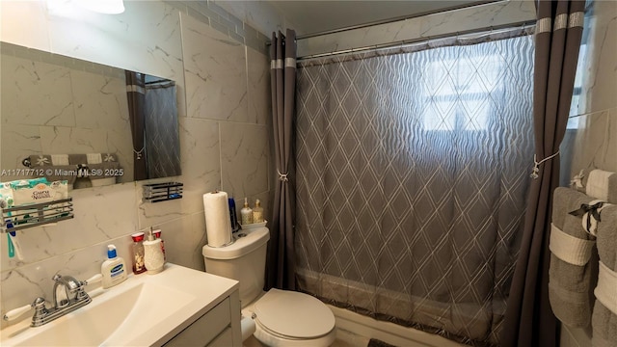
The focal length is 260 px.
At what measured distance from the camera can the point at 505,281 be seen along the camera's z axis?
144 centimetres

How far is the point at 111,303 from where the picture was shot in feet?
2.93

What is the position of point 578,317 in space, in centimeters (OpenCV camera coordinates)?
(88, 47, 85)

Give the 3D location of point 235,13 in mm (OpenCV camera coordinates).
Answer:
(-435, -958, 1563)

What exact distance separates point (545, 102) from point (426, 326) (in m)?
1.39

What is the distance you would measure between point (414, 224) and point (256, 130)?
45.9 inches

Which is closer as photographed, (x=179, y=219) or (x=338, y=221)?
(x=179, y=219)

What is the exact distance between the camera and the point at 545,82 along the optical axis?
3.92 ft

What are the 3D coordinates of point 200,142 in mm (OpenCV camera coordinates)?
(-560, -162, 1353)

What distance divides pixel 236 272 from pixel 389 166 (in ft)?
3.46

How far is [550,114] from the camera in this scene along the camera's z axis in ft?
3.89

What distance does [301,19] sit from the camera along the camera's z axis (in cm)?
207

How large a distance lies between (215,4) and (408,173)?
1444 mm

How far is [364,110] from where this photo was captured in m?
1.63

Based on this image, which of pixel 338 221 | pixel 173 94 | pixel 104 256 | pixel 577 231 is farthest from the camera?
pixel 338 221

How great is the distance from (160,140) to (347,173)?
1077 millimetres

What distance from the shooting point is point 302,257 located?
1922 millimetres

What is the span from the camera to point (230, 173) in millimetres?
1561

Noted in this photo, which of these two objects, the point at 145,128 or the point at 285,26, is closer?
the point at 145,128

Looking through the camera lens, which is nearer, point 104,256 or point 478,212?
point 104,256

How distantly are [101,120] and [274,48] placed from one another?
44.7 inches

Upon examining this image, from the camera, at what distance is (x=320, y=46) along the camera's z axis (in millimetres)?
2061

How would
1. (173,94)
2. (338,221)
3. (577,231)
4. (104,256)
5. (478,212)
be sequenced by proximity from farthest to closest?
(338,221), (478,212), (173,94), (104,256), (577,231)
